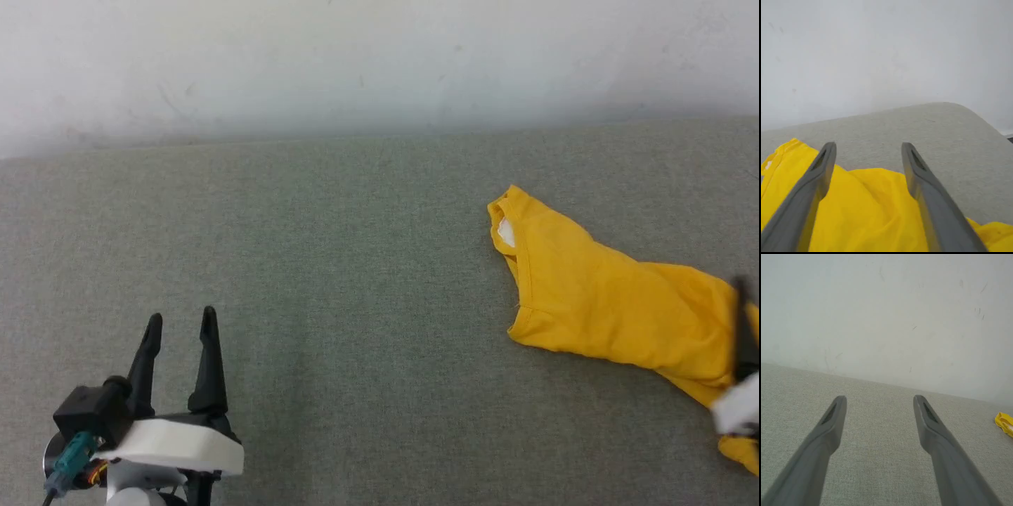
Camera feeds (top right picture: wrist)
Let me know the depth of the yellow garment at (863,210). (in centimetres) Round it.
Depth: 19 cm.
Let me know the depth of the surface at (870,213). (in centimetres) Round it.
Depth: 18 cm.
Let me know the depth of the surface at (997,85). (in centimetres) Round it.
Depth: 62 cm.
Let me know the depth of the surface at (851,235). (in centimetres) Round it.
Depth: 17 cm.
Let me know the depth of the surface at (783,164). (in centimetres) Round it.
Depth: 25 cm.
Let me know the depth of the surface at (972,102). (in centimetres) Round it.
Depth: 64 cm.
